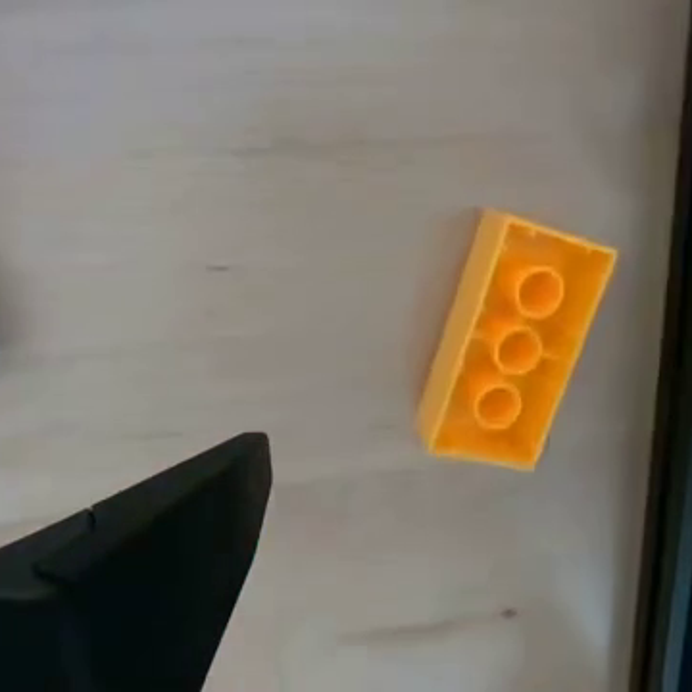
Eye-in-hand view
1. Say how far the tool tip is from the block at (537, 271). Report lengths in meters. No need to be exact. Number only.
0.07
